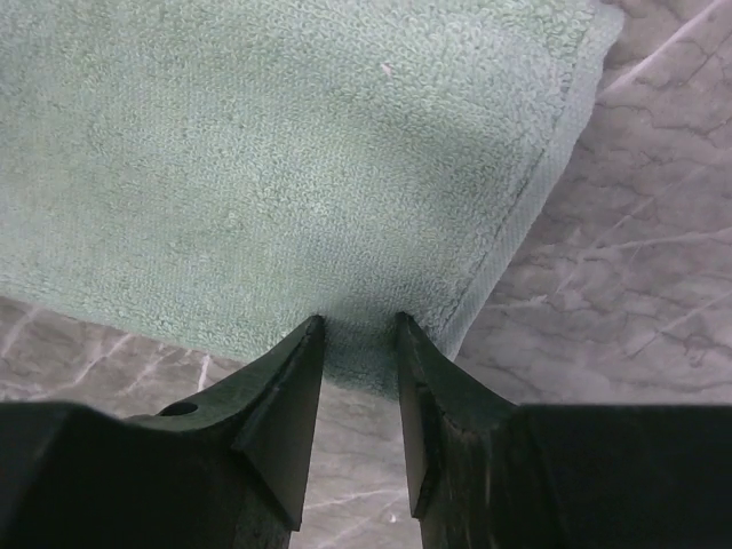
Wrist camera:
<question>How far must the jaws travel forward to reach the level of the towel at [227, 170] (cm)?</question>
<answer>2.8 cm</answer>
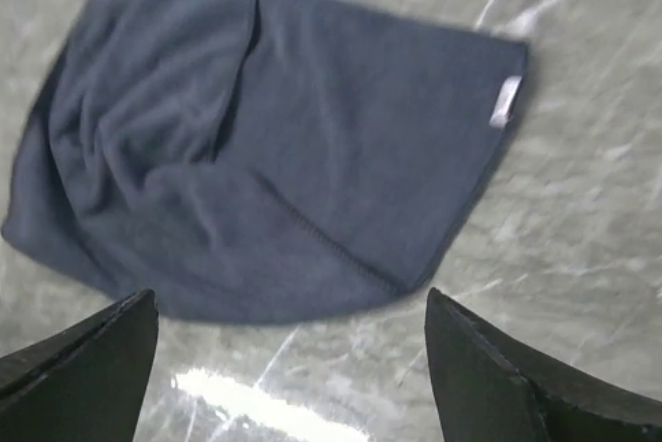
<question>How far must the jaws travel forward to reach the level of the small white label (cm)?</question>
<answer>19.6 cm</answer>
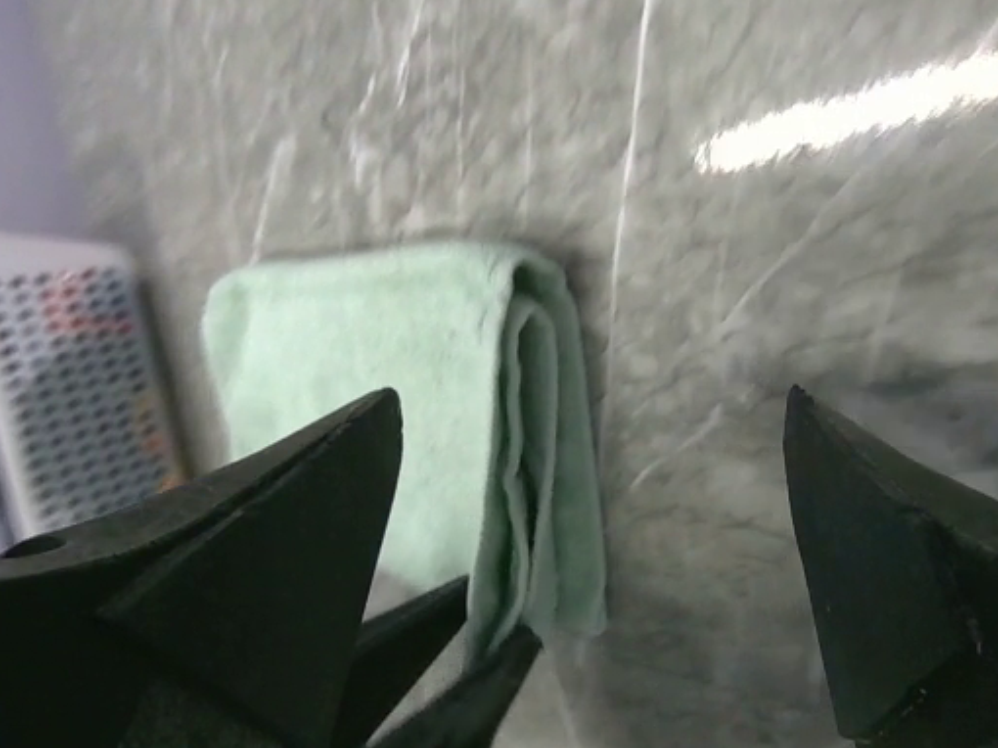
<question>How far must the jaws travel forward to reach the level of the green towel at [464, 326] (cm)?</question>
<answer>6.6 cm</answer>
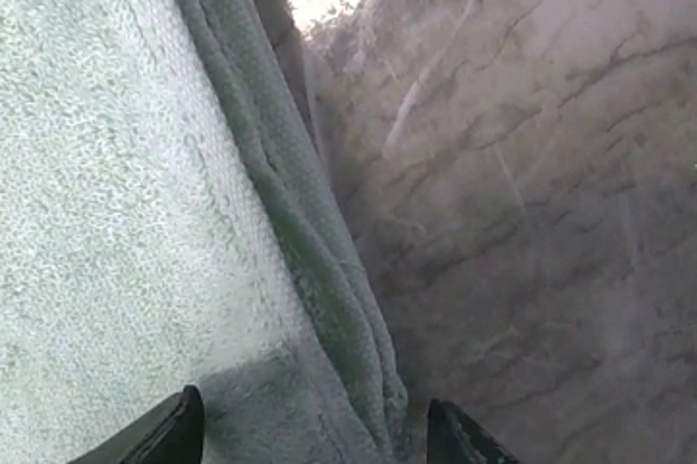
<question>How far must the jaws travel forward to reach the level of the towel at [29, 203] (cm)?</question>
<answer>2.7 cm</answer>
